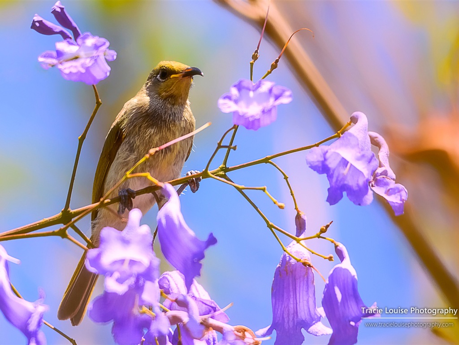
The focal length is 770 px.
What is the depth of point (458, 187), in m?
0.531
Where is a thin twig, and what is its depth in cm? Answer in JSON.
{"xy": [80, 147], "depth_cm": 40.4}
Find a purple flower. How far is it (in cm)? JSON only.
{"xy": [180, 238], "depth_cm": 35.4}
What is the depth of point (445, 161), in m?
0.540
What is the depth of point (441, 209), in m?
0.600
